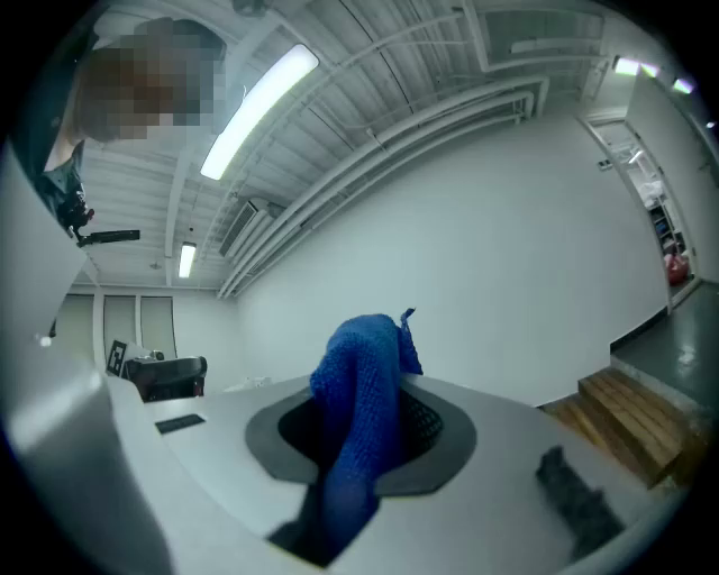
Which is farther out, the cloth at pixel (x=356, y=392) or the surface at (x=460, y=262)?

the surface at (x=460, y=262)

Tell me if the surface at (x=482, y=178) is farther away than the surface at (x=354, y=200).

no

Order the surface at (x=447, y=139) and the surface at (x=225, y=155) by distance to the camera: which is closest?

the surface at (x=225, y=155)

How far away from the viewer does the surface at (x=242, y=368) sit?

approx. 290 cm

